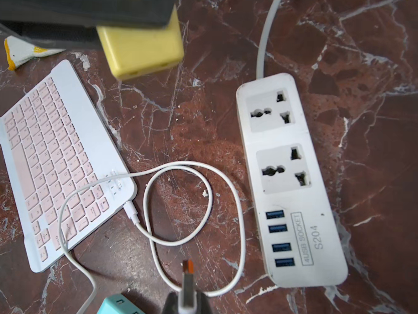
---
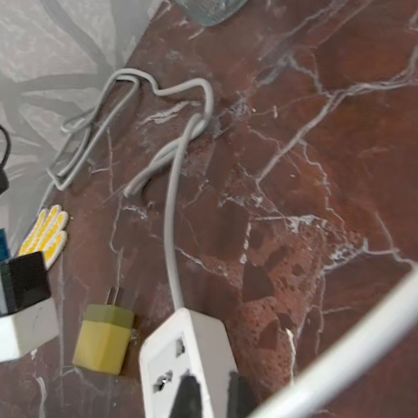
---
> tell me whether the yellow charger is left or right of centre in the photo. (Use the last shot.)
Left
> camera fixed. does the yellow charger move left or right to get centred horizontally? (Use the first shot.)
Right
